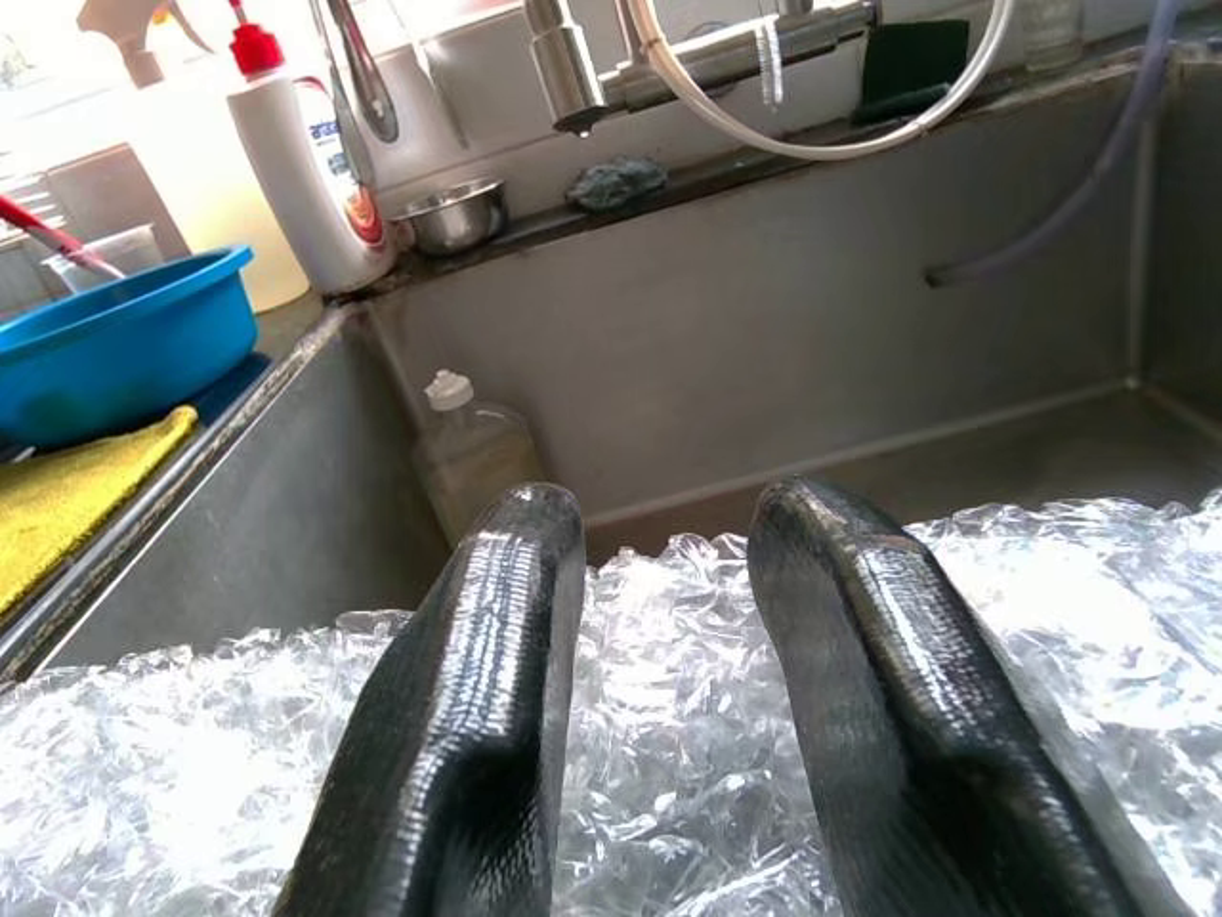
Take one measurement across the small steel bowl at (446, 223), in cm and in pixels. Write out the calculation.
Physical size ≈ 6.4 cm
Opposite edges: (414, 236), (503, 202)
Apparent size = √((503 − 414)² + (236 − 202)²) = 95 px
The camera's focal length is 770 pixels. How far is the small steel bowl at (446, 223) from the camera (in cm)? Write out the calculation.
Distance from the camera = focal length × physical size / apparent size = 770 × 6.4 / 95 = 51.9 cm
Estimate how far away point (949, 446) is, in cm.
56.1
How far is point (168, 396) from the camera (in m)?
0.38
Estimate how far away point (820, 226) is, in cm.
50.5
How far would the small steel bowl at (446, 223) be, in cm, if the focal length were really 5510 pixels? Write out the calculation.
Distance from the camera = focal length × physical size / apparent size = 5510 × 6.4 / 95 = 371.2 cm
